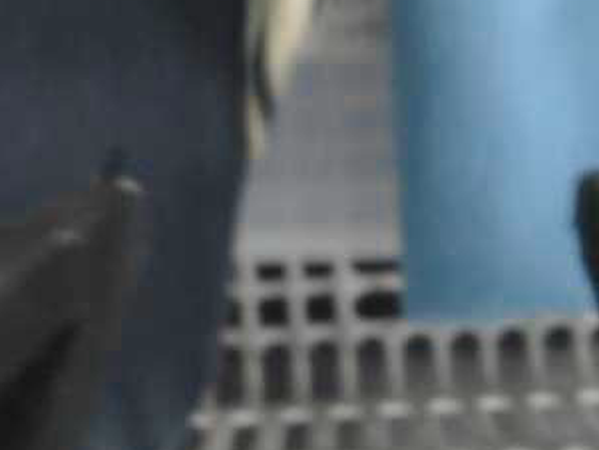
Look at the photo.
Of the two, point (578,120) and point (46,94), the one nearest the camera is point (578,120).
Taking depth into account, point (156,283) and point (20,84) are 6.5 cm apart.
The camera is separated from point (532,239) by 27.8 cm.
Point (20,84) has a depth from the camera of 34.0 cm.
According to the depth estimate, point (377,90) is 37.0 cm from the camera.
